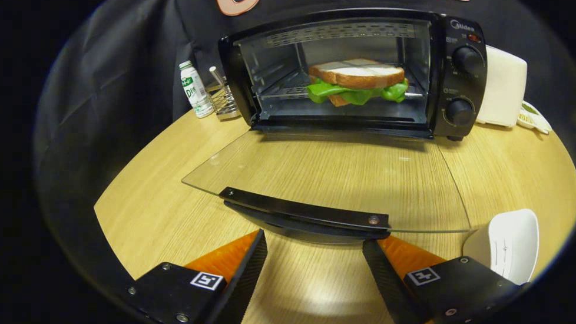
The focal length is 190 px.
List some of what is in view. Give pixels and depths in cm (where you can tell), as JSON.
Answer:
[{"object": "white appliance", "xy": [502, 89]}, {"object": "white dish", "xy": [507, 241]}, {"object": "black toaster oven", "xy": [461, 73], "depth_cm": 10.9}, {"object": "green label", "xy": [194, 90], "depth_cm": 43.0}, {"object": "wire holder", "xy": [223, 100]}, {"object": "sandwich", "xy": [357, 82]}]

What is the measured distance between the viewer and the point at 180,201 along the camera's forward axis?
261 mm

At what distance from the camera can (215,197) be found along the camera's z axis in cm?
24.1

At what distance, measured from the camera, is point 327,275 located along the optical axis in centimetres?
12.9

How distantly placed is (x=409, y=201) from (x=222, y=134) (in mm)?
349

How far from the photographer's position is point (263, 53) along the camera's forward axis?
24.6 cm

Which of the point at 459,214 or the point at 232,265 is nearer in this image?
the point at 232,265

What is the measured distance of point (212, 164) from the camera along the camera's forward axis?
303mm

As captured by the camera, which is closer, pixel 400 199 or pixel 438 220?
pixel 438 220

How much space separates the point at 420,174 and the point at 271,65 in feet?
0.913

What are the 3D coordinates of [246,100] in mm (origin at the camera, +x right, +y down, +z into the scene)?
(-59, -96, 250)

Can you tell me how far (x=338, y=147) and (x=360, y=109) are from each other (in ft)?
0.223

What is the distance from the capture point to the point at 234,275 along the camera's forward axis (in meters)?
0.085

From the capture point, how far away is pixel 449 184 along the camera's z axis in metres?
0.153

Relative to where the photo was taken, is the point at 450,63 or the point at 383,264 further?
the point at 450,63

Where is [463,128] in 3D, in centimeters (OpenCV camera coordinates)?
(20.0, -4.3, 15.1)

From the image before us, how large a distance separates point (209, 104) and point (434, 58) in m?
0.503

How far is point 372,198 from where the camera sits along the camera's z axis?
0.176 metres
